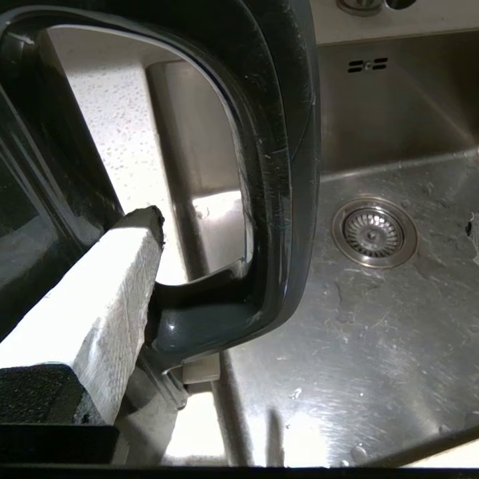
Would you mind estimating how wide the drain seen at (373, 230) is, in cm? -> 11.8
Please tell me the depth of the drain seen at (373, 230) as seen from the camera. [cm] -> 60.0
